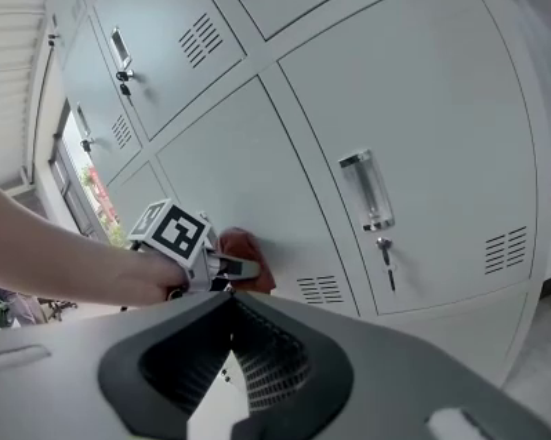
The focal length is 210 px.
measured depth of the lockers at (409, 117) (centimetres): 19.9
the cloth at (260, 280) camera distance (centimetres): 34.7
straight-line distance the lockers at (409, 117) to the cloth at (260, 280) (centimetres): 30.7
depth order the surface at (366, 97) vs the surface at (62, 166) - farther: surface at (62, 166)
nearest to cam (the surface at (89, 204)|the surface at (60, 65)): surface at (60, 65)
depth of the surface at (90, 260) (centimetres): 16.6
